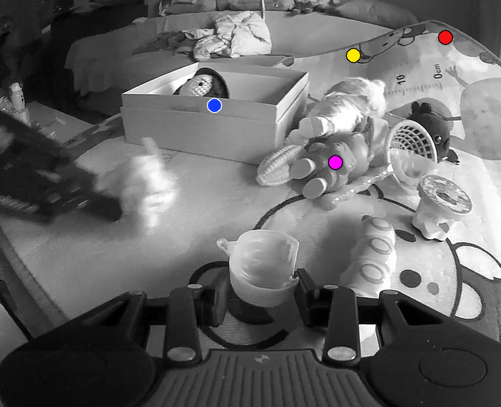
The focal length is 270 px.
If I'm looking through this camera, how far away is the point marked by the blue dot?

About 26.2 centimetres

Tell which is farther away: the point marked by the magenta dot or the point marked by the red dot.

The point marked by the red dot

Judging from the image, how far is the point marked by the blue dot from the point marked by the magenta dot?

About 13.1 centimetres

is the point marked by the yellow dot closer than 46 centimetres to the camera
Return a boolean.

False

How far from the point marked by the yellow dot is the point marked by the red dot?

About 30.9 centimetres

